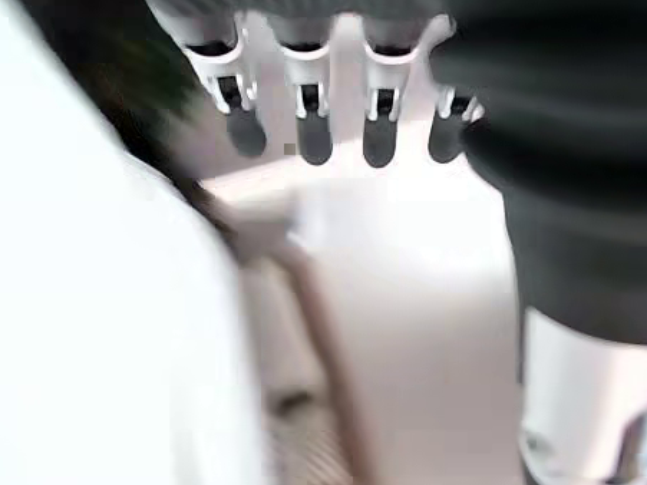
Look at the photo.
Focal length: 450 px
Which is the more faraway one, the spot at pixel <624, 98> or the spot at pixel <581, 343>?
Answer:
spot at pixel <581, 343>
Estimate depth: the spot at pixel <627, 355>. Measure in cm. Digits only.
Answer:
6.7
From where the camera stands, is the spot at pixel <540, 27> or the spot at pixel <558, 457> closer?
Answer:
spot at pixel <540, 27>
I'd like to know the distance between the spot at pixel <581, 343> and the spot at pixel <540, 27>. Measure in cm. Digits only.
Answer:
4.9
